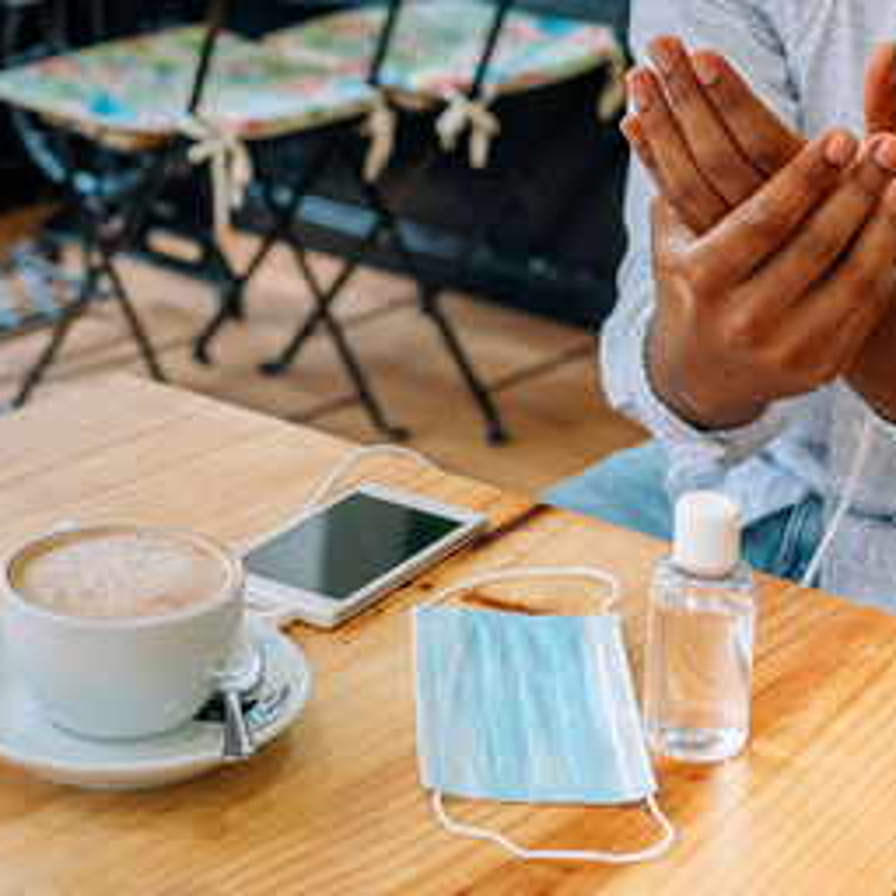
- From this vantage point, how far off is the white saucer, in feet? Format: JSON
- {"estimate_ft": 4.8}
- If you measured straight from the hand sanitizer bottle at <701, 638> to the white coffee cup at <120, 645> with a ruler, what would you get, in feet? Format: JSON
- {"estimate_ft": 0.8}
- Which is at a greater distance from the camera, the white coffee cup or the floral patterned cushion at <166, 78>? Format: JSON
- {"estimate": "floral patterned cushion"}
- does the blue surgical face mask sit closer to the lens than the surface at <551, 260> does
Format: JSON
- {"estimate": true}
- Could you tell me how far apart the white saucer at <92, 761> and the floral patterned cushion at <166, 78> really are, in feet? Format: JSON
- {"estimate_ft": 7.2}
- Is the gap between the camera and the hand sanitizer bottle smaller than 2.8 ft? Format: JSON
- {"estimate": false}
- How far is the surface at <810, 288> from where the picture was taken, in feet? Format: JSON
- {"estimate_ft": 4.9}
